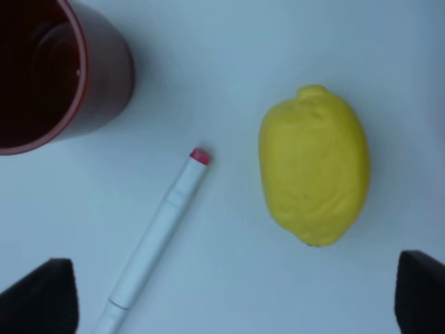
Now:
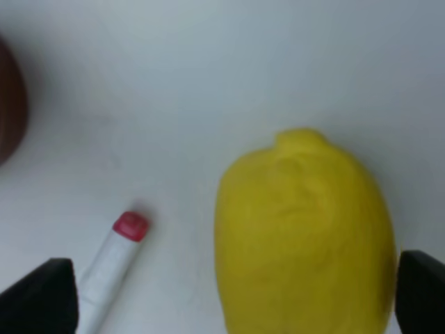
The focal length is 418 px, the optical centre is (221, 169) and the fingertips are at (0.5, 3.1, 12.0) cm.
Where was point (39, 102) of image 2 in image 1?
[142, 77]
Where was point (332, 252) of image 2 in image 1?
[331, 145]
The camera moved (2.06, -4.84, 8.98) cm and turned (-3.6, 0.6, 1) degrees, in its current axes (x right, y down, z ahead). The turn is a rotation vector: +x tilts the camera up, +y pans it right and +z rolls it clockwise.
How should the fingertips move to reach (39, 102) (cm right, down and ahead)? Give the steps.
Same point in image 1: (142, 77)
Lens distortion: small
Without the rotation = (142, 77) rotated by (3.6, -0.6, -1) degrees = (134, 50)
Disparity in x = 134 - 39 = 95 px
Pixels from centre = 134 - 221 = -87 px
Depth = (focal length · move right - pixels from centre · move ahead) / disparity = (418 · 2.06 - (-87) · 8.98) / 95 = (861.08 - (-781.26)) / 95 = 1642.34 / 95 = 17.3 cm
Right of the camera ≈ -7.4 cm
Down from the camera ≈ -2.7 cm
Offset = (right, down, depth) - fingertips = (-7.4, -2.7, 17.3) - (0.5, 3.1, 12.0) = (-7.9, -5.8, 5.3) cm
Between the fingers? no
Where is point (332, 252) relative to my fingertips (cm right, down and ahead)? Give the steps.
Same point in image 1: (331, 145)
Lens distortion: small
Without the rotation = (331, 145) rotated by (3.6, -0.6, -1) degrees = (326, 117)
Disparity in y = 117 - 252 = -135 px
Pixels from centre = 117 - 169 = -52 px
Depth = (focal length · move down - pixels from centre · move ahead) / disparity = (418 · (-4.84) - (-52) · 8.98) / (-135) = (-2023.12 - (-466.96)) / (-135) = -1556.16 / (-135) = 11.5 cm
Right of the camera = (x - centre x) · depth / focal length = (332 - 221) · 11.5 / 418 = 3.1 cm
Down from the camera = (y - centre y) · depth / focal length = (252 - 169) · 11.5 / 418 = 2.3 cm
Offset = (right, down, depth) - fingertips = (3.1, 2.3, 11.5) - (0.5, 3.1, 12.0) = (2.6, -0.8, -0.5) cm
Between the fingers? maybe
